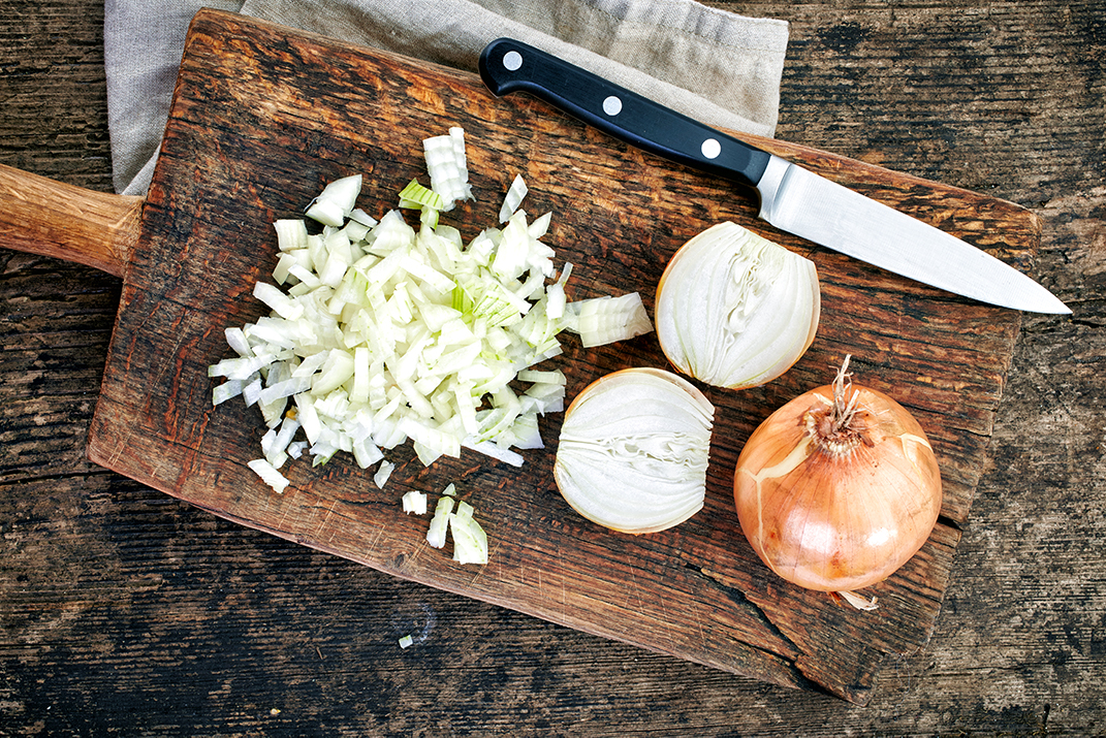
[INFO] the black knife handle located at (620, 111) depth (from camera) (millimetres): 282
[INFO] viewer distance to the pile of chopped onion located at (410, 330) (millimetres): 281
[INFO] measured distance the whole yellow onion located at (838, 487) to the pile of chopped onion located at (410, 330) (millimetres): 153
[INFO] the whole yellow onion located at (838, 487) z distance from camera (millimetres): 253
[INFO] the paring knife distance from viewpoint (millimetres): 284
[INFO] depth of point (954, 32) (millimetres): 340
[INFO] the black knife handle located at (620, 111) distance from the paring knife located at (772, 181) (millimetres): 60
